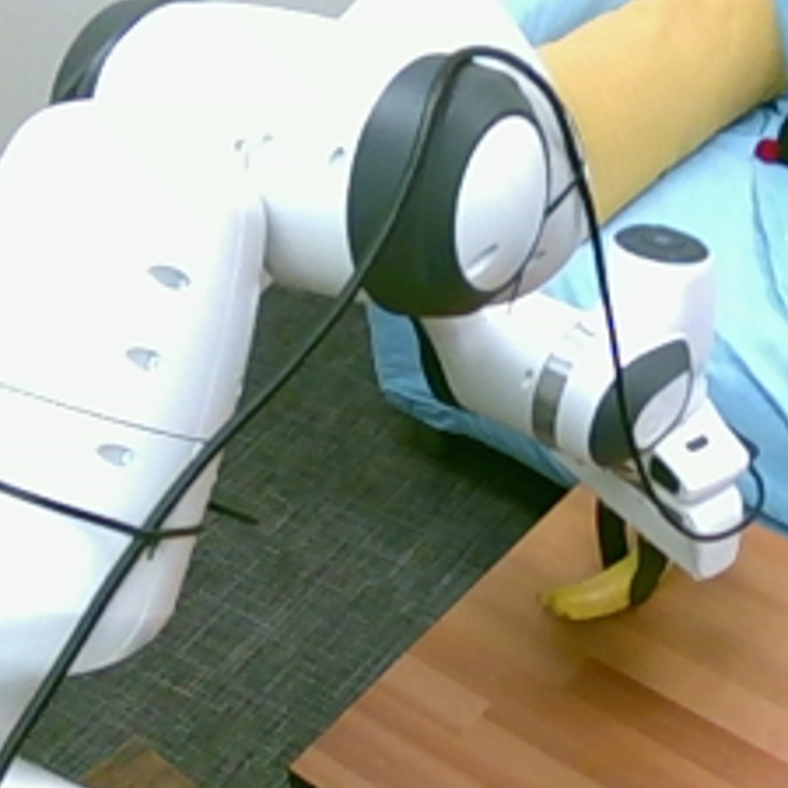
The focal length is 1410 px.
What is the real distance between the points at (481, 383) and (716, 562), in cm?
24.6
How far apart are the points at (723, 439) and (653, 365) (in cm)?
14.5
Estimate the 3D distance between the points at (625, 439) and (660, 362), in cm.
5.7
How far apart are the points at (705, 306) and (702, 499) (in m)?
0.149
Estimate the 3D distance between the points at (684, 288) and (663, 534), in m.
0.222
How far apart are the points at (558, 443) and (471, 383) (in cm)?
7.3
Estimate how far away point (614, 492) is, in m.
1.145
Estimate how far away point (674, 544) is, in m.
1.106
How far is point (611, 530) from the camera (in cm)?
118.9
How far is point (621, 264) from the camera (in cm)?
96.8
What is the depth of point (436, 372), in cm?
97.4
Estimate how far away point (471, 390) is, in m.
0.971
